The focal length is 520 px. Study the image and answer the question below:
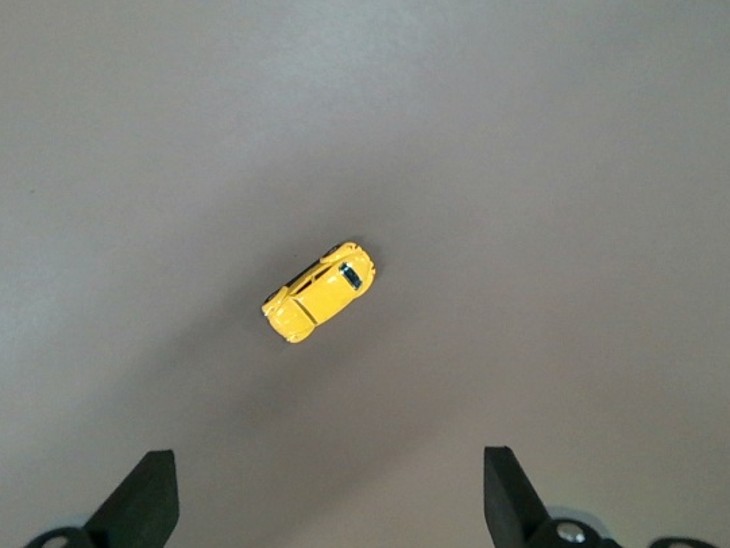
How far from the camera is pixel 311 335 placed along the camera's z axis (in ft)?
1.632

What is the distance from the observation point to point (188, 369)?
19.45 inches

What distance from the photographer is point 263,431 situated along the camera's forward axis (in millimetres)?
520

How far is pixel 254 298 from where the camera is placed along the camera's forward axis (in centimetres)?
48.1

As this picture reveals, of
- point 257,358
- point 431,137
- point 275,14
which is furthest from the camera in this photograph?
point 257,358

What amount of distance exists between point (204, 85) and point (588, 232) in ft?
1.214

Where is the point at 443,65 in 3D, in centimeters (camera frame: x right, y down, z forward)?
(6.6, -17.7, 43.8)

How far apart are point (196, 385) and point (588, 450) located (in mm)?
417

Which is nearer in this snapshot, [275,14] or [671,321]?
[275,14]

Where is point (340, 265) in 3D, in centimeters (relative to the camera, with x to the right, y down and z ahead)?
(-2.1, -0.8, 45.6)

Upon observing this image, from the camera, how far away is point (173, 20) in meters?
0.409

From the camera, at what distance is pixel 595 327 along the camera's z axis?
0.523 m

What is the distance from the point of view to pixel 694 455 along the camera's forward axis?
581 mm

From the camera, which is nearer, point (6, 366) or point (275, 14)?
point (275, 14)

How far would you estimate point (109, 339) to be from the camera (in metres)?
0.478

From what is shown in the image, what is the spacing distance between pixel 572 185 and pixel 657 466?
0.341m

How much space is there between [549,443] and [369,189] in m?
0.334

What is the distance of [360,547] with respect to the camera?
0.571 metres

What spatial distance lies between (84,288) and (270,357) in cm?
17.7

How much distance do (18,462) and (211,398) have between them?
19.6 centimetres

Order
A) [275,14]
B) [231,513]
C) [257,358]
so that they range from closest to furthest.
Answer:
[275,14]
[257,358]
[231,513]

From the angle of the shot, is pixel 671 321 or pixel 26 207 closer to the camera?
pixel 26 207

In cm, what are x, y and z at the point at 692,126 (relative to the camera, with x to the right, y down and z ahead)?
(30.2, -13.6, 47.3)
